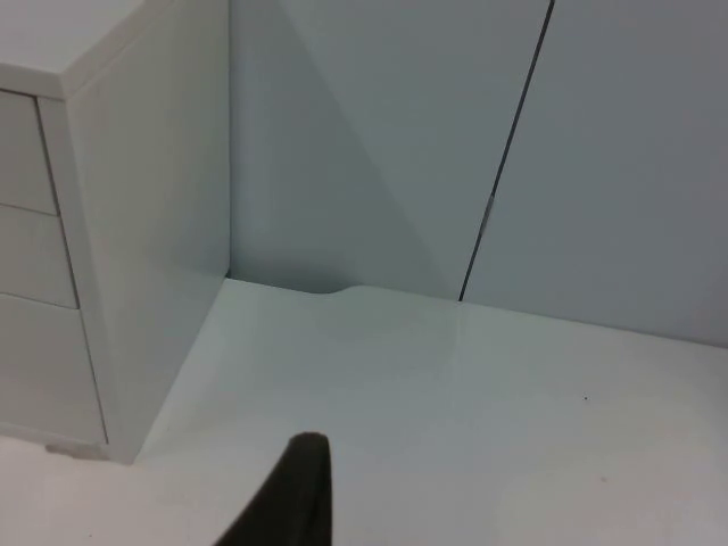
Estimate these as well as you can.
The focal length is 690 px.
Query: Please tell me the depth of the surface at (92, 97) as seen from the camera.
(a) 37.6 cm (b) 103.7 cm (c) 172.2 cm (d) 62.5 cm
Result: a
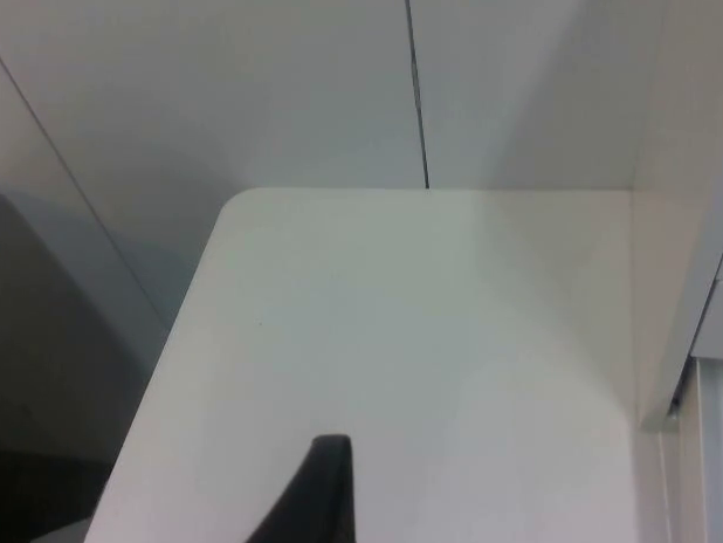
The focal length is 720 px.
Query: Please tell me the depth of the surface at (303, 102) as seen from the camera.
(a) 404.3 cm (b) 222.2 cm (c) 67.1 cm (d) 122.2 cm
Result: c
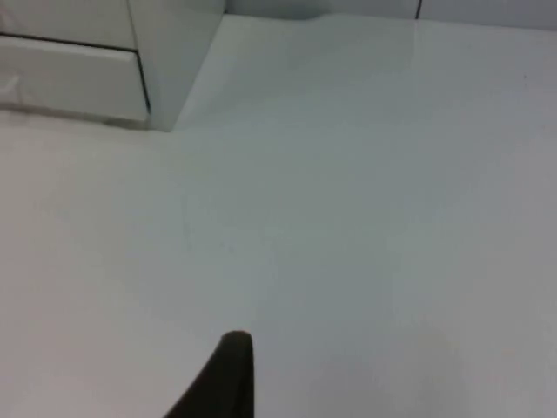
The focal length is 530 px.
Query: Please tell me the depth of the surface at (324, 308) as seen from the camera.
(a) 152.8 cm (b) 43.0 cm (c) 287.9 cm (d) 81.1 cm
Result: b
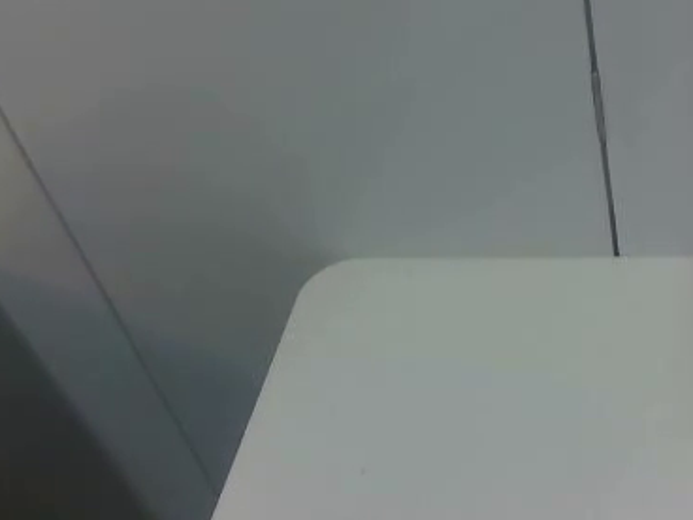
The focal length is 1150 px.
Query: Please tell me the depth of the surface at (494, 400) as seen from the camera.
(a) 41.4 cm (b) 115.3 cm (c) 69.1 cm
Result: c
